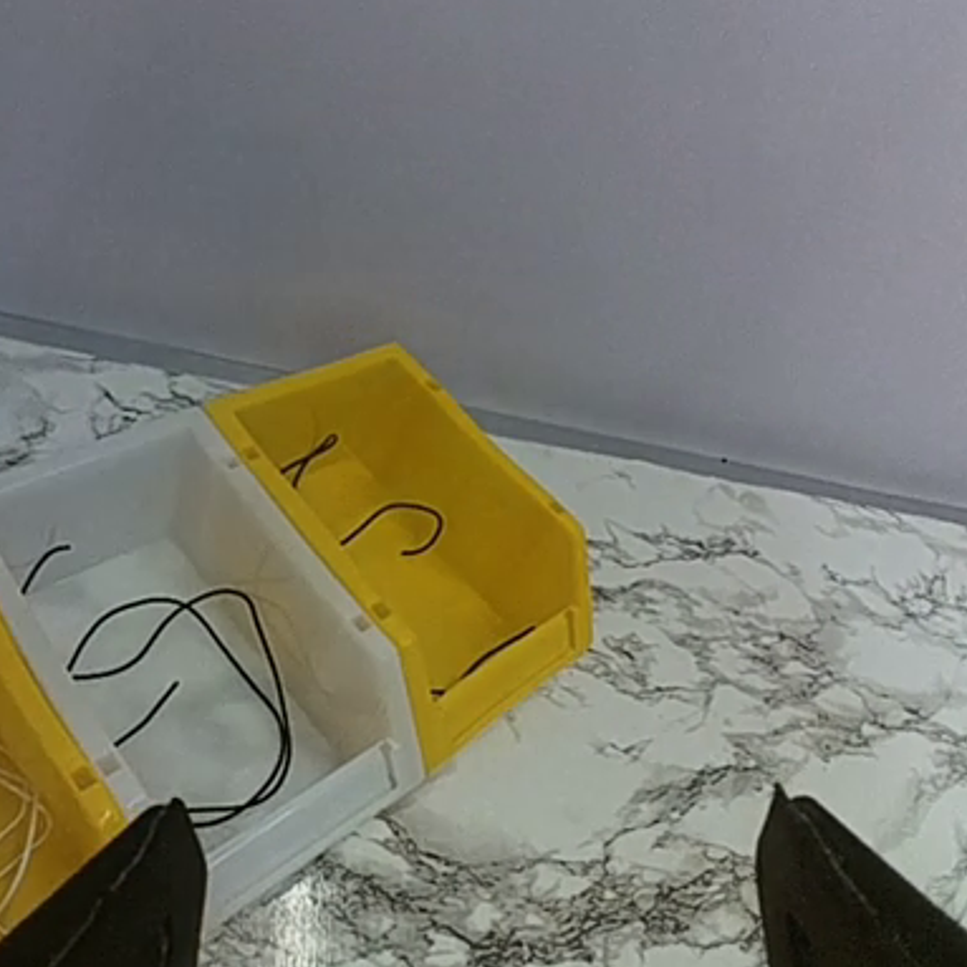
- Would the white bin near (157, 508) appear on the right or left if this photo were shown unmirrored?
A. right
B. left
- B. left
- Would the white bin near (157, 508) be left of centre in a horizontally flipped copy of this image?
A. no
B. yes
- A. no
